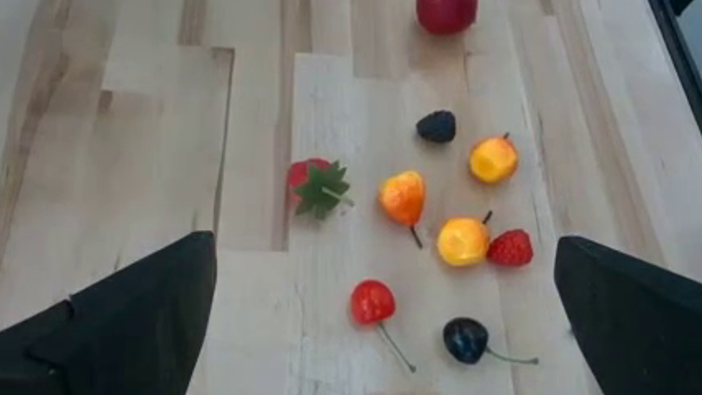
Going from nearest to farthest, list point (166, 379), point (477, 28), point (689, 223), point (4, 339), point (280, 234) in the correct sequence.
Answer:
point (4, 339)
point (166, 379)
point (280, 234)
point (689, 223)
point (477, 28)

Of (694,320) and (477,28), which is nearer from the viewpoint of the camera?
(694,320)

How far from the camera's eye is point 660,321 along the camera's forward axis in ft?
0.262

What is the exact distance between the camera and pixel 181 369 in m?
0.091

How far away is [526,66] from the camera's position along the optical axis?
418mm

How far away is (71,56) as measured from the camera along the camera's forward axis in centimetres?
36.0

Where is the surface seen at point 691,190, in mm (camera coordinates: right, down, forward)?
(248, -6, 390)

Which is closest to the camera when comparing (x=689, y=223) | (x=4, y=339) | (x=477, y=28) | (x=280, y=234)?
(x=4, y=339)

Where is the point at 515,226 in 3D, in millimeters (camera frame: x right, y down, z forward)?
(109, 19, 357)

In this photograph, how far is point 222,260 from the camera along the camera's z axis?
1.043ft

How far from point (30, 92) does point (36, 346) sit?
344 millimetres

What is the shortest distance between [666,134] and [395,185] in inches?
9.23

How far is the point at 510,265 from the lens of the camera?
0.334m

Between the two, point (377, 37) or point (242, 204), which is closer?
point (242, 204)

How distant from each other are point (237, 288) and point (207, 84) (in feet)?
0.481

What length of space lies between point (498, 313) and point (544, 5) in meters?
0.275

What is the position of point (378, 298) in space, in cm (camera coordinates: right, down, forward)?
(1.5, 5.6, 30.4)

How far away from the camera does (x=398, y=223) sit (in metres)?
0.345

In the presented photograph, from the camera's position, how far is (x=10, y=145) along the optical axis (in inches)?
12.90

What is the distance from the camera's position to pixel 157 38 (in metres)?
0.377

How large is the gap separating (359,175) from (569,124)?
6.68 inches

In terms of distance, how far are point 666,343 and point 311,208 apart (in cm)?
25.9

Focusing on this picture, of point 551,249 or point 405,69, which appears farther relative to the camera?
point 405,69
